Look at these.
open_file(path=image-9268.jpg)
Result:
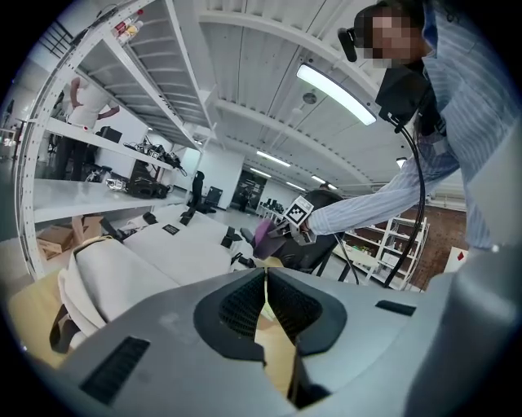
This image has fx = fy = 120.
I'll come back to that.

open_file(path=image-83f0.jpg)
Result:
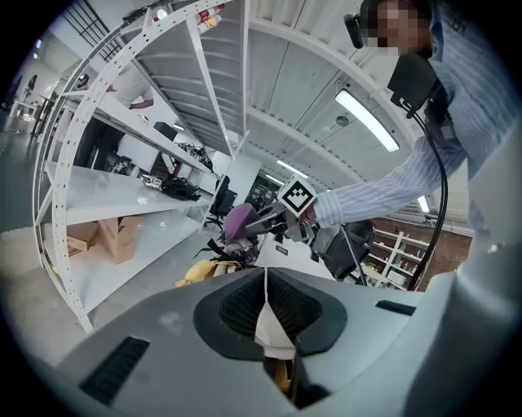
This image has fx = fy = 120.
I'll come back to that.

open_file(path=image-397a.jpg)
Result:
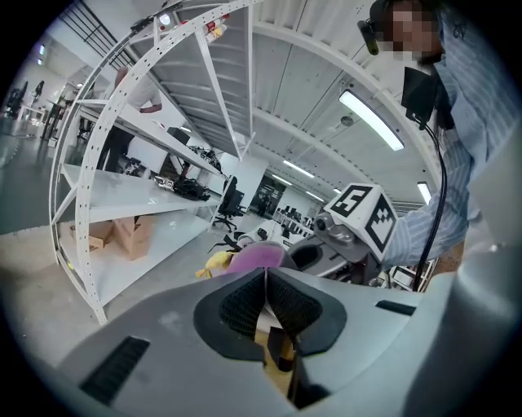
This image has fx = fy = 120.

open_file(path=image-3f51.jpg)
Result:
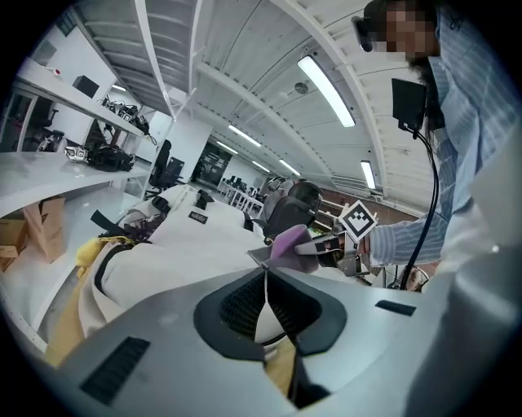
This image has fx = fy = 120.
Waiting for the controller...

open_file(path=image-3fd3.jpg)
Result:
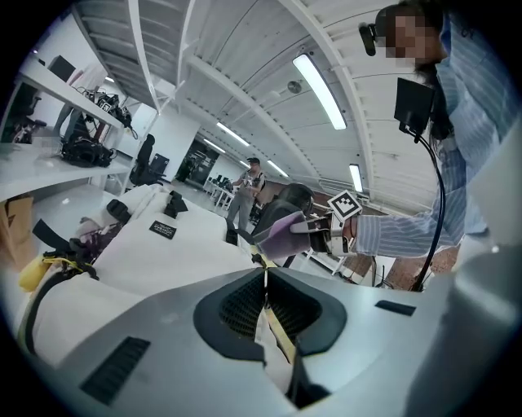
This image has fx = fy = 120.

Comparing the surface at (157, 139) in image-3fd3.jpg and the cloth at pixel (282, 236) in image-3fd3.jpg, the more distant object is the surface at (157, 139) in image-3fd3.jpg.
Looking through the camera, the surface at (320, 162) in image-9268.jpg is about 12.1 ft away.
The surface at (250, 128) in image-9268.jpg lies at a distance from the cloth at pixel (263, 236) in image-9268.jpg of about 12.0 ft.
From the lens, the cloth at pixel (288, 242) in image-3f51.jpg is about 1.0 ft away.
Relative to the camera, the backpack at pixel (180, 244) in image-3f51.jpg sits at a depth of 0.7 ft.
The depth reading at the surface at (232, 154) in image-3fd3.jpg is 15.0 ft.
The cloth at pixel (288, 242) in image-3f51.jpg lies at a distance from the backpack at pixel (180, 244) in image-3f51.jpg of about 0.8 ft.
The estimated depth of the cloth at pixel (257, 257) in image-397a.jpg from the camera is 0.5 ft.
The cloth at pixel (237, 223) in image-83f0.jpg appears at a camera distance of 1.0 ft.
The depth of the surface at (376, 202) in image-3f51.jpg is 10.5 ft.
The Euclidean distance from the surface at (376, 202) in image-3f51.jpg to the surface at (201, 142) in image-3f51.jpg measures 22.6 ft.
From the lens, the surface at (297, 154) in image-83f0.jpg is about 12.0 ft away.
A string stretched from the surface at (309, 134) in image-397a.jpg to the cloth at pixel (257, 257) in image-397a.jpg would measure 10.9 ft.
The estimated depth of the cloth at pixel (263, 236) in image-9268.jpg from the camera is 1.6 ft.
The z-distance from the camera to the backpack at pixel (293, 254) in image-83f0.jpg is 1.3 ft.
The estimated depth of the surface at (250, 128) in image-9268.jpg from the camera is 10.5 ft.
